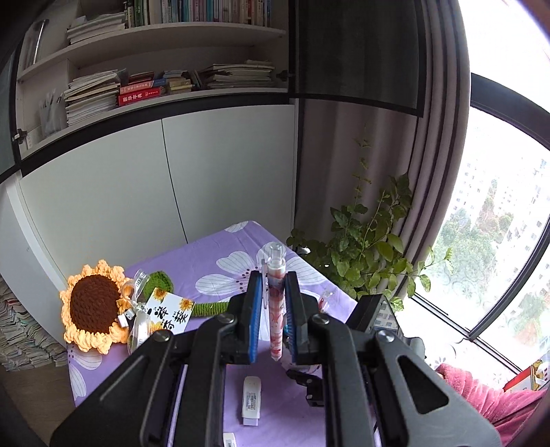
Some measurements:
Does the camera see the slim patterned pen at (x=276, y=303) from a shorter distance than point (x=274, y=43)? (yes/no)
yes
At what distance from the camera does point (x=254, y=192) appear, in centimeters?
85.1 cm
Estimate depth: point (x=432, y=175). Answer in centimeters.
53.1 cm
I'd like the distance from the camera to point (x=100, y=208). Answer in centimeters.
47.6 cm
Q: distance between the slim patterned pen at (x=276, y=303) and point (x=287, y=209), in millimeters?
923 mm
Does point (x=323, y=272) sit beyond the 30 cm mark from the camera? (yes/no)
yes
